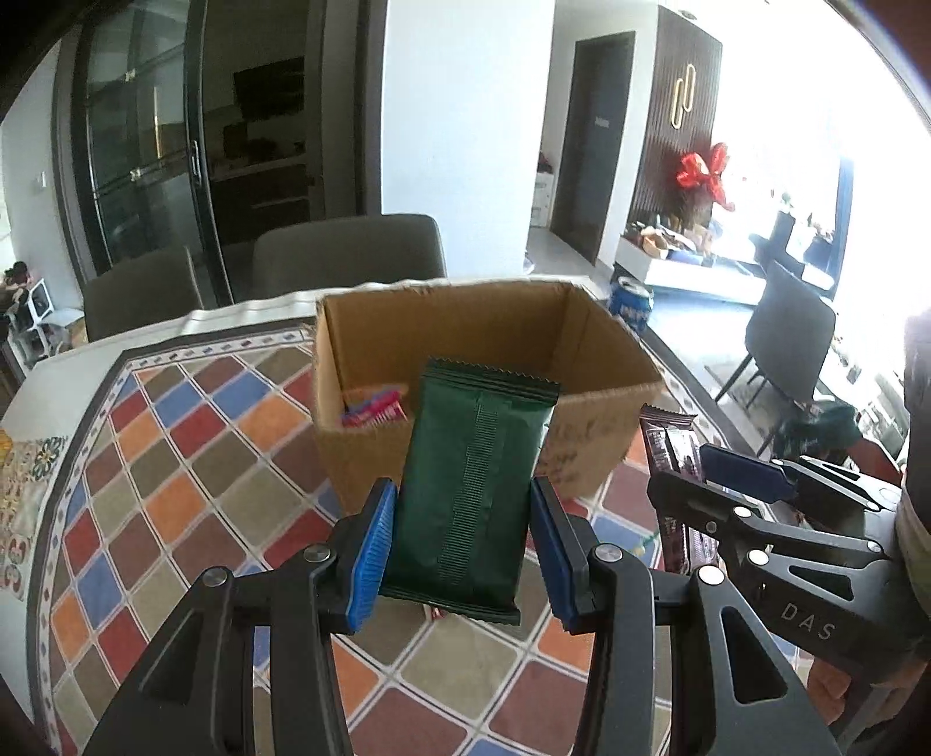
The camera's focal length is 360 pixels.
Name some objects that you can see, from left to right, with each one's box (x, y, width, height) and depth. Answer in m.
dark gray chair: [253, 215, 193, 83]; 0.601 m
cardboard box: [313, 280, 349, 233]; 0.348 m
pink snack packet: [342, 390, 64, 37]; 0.302 m
blue can: [608, 277, 45, 57]; 0.421 m
red bow: [676, 142, 59, 70]; 1.718 m

